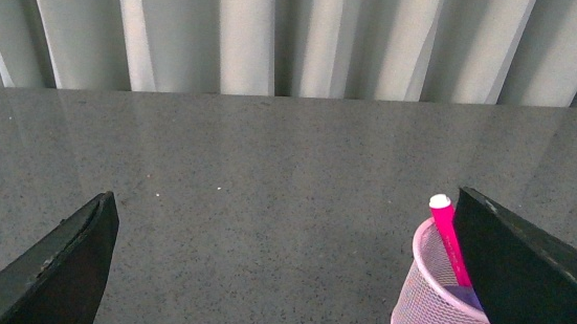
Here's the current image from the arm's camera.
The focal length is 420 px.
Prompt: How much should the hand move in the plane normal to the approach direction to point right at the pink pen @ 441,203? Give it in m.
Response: 0.123 metres right; 0.116 metres down

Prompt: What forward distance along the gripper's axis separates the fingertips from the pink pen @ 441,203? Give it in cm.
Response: 13.1 centimetres

